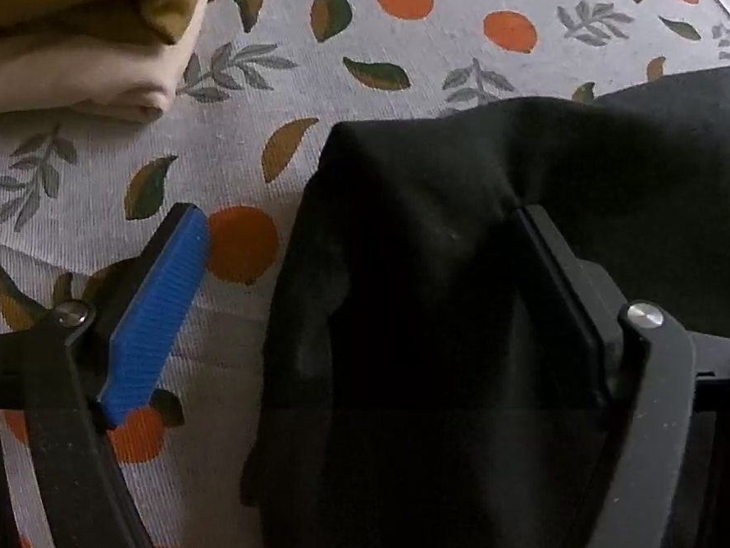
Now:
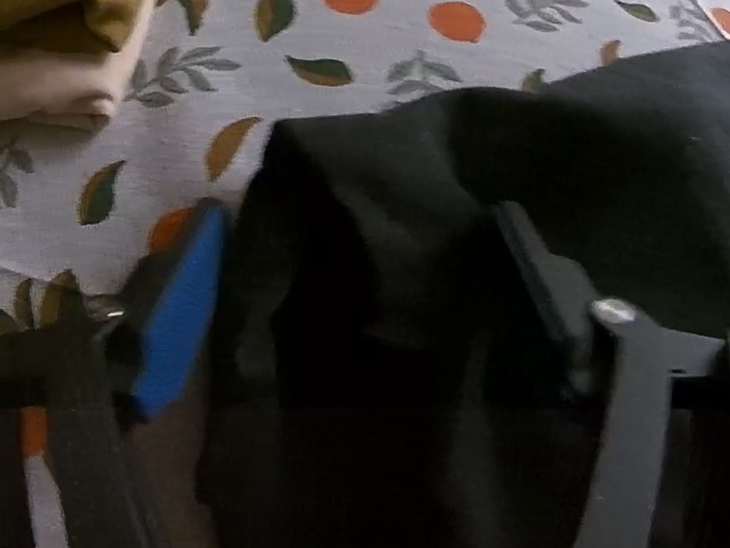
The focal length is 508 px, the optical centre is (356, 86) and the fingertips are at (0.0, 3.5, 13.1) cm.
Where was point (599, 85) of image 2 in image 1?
[647, 101]
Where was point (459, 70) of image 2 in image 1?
[513, 80]
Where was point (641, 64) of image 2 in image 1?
[685, 81]
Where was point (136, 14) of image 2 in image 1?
[193, 7]
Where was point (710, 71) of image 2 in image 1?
out of view
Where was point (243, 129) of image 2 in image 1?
[300, 129]
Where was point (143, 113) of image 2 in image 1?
[197, 108]
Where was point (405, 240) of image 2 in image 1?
[458, 245]
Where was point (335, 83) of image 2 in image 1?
[392, 87]
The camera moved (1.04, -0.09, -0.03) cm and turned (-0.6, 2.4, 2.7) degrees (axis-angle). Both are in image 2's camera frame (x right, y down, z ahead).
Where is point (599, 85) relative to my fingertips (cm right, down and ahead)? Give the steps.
Same point in image 1: (647, 101)
Lens distortion: too large to triangulate
Depth by eye ~ 13.7 cm
Right of the camera ~ 7.2 cm
Down from the camera ~ 0.0 cm
Offset = (right, down, depth) - fingertips = (7.2, 0.0, 13.7) - (0.0, 3.5, 13.1) = (7.2, -3.5, 0.6) cm
Between the fingers? no
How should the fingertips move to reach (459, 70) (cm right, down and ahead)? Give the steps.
Same point in image 1: (513, 80)
Lens distortion: too large to triangulate
Depth by eye ~ 15.3 cm
Right of the camera = (x - centre x) * depth / focal length = (459 - 356) * 15.3 / 508 = 3.1 cm
Down from the camera = (y - centre y) * depth / focal length = (70 - 86) * 15.3 / 508 = -0.5 cm
Offset = (right, down, depth) - fingertips = (3.1, -0.5, 15.3) - (0.0, 3.5, 13.1) = (3.1, -4.0, 2.2) cm
Between the fingers? no
